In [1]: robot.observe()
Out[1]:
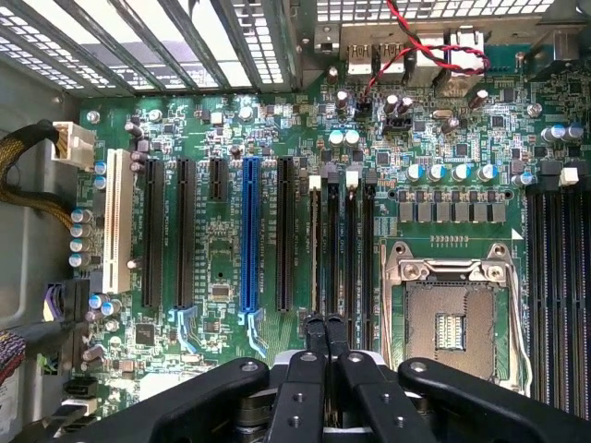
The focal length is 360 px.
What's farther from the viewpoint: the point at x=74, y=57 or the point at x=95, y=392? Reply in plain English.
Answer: The point at x=95, y=392 is more distant.
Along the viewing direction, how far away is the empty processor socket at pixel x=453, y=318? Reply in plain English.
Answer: 207 millimeters from the camera.
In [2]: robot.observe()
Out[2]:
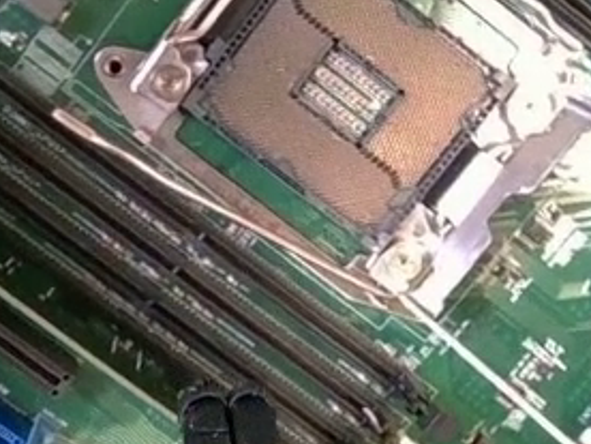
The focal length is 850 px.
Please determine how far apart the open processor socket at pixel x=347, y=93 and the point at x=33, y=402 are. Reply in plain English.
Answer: Just about 109 millimeters.
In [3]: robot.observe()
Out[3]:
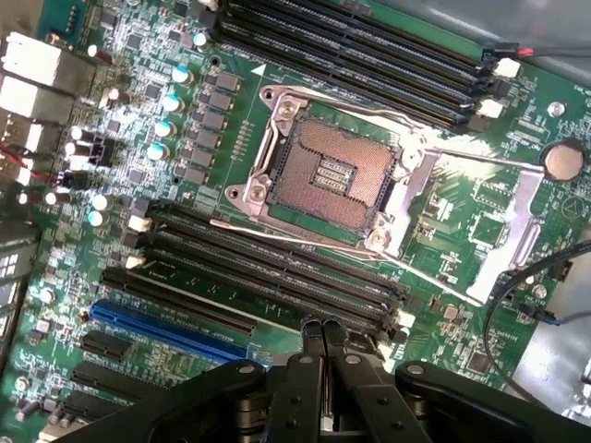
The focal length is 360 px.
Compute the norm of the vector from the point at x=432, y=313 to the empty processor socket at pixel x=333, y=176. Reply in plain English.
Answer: About 98 millimeters apart.
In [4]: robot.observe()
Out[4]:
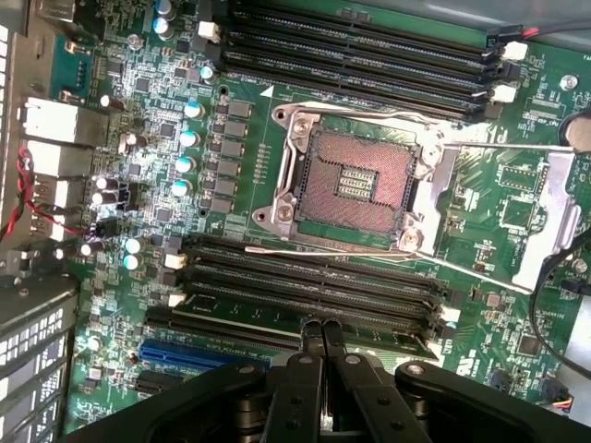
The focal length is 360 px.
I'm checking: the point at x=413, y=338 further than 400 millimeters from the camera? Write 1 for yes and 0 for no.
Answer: 0
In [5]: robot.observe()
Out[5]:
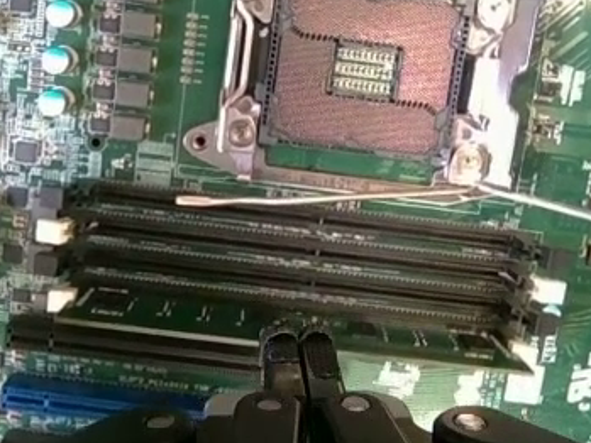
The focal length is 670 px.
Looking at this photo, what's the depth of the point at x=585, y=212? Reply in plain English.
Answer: Maybe 213 millimeters.
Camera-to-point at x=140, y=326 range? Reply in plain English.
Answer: Approximately 185 millimeters.
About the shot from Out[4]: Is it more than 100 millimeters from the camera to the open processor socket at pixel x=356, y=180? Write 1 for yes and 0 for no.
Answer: 1
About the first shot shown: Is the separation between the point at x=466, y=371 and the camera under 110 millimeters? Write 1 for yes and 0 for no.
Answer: 0
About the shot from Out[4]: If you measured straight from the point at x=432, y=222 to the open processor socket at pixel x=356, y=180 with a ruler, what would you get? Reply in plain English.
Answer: 46 millimeters or so.
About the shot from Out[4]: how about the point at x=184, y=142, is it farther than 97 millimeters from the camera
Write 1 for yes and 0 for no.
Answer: 1
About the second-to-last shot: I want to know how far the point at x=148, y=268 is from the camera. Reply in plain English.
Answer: Its depth is about 204 millimeters.
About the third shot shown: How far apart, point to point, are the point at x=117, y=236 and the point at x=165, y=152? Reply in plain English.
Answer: My estimate is 55 millimeters.
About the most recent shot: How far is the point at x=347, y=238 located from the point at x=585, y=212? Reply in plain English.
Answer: ~74 millimeters
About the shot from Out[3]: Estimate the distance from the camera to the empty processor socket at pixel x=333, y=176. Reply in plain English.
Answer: That's 196 millimeters.
